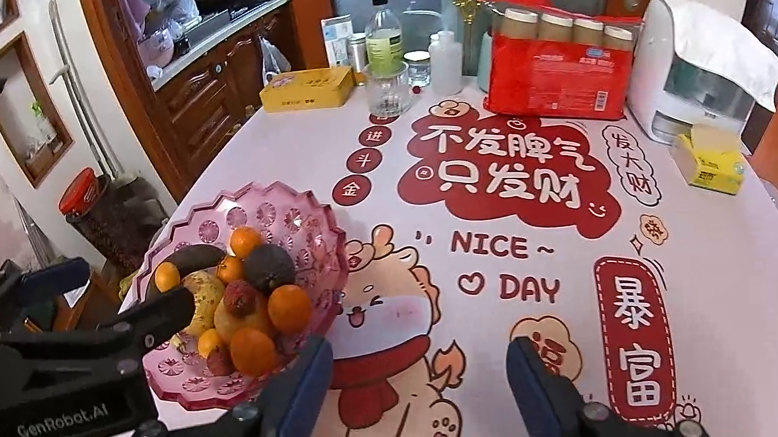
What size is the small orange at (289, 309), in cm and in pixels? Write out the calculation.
Physical size: about 4.6 cm
Opposite edges: (289, 284), (289, 334)
Size in the image = 334 - 284 = 50 px
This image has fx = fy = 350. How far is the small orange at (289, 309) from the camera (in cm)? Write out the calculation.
Depth = focal length * physical size / size in the image = 350 * 4.6 / 50 = 32.2 cm
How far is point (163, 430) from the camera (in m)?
0.061
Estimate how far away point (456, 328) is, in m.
0.347
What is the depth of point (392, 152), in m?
0.527
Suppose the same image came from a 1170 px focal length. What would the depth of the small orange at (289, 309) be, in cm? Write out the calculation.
Depth = focal length * physical size / size in the image = 1170 * 4.6 / 50 = 107.6 cm
